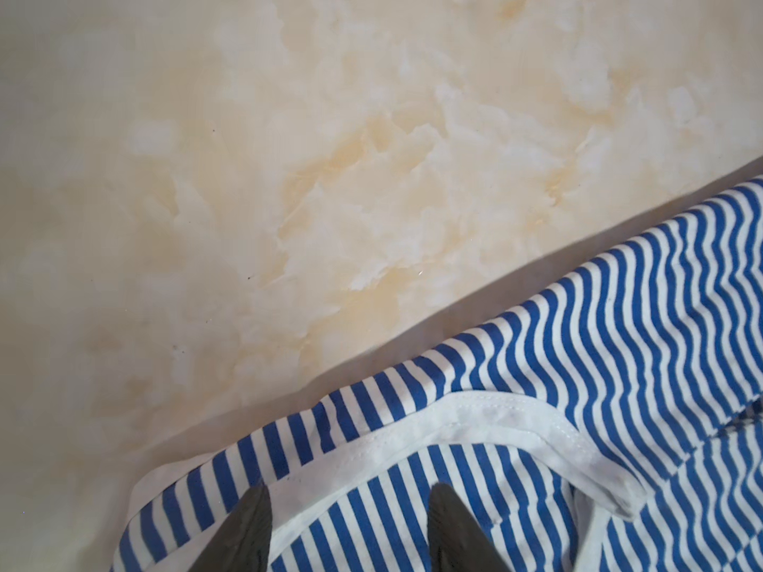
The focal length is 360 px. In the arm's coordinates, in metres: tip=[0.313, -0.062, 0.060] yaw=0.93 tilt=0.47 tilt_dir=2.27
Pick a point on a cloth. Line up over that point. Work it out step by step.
Cloth: pixel (679, 476)
Where the gripper would land: (330, 457)
Offset right in the image: about 0.170 m
Offset up in the image: about -0.027 m
Image right, in the arm's axes = (cos(yaw), sin(yaw)) = (cos(0.93), sin(0.93)) = (0.598, 0.802)
Image up, in the arm's axes = (-sin(yaw), cos(yaw)) = (-0.802, 0.598)
Move = offset right * image right + offset up * image up = 0.170 * (0.598, 0.802) + (-0.027) * (-0.802, 0.598) = (0.123, 0.120) m
New position = tip + move = (0.313, -0.062) + (0.123, 0.120) = (0.436, 0.058) m
Length of the move = sqrt(0.123^2 + 0.120^2) = 0.172 m
Lined up to begin with (within 0.02 m)? 0.172 >= 0.02, so no
